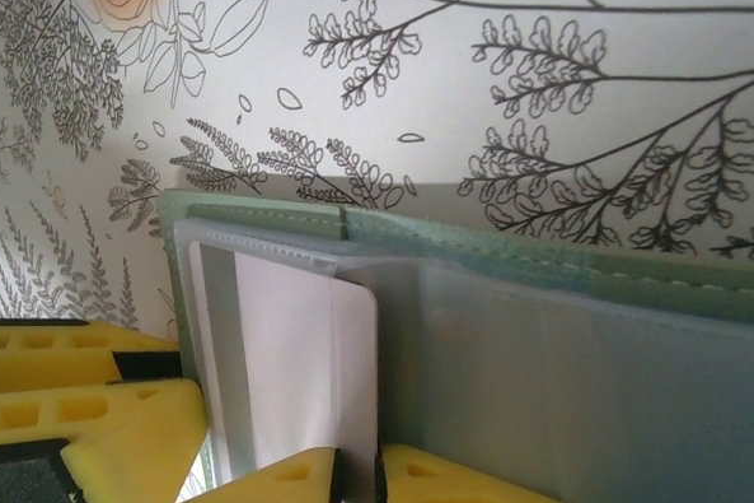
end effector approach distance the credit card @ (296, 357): 1.3 cm.
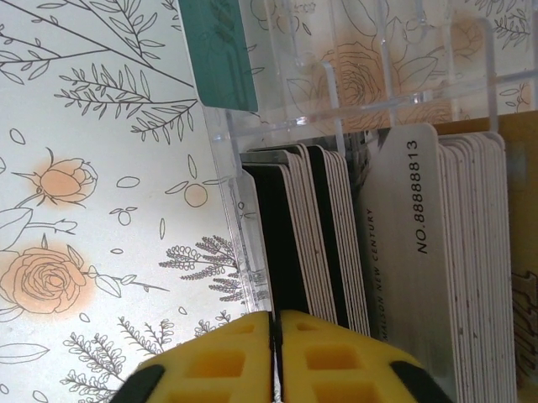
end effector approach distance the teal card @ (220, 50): 5.7 cm.
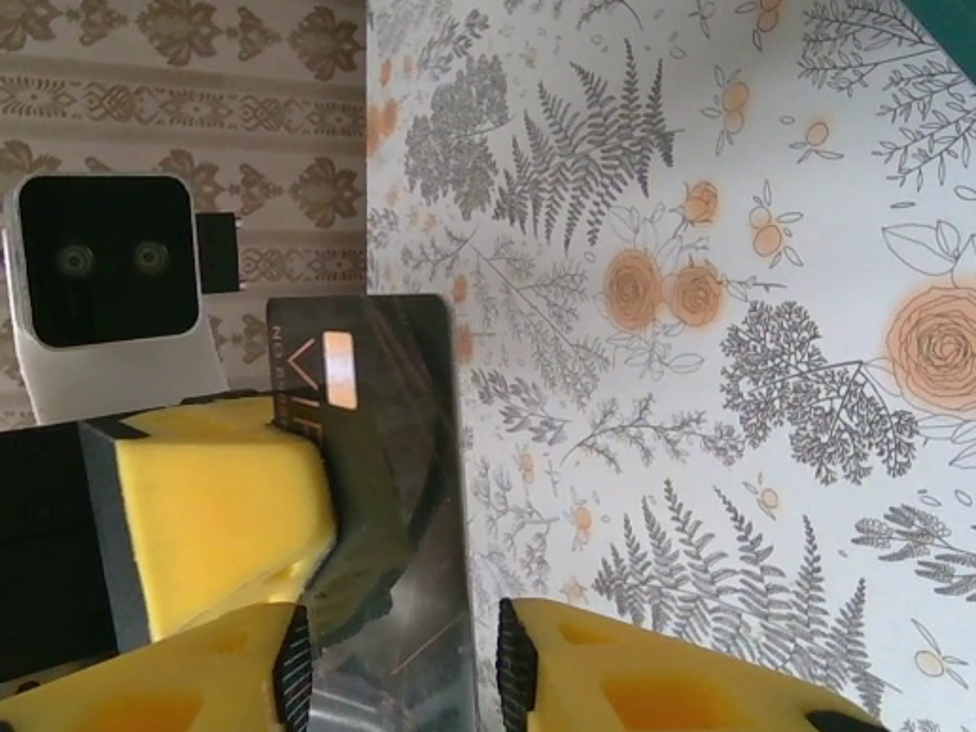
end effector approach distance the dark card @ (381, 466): 1.7 cm.
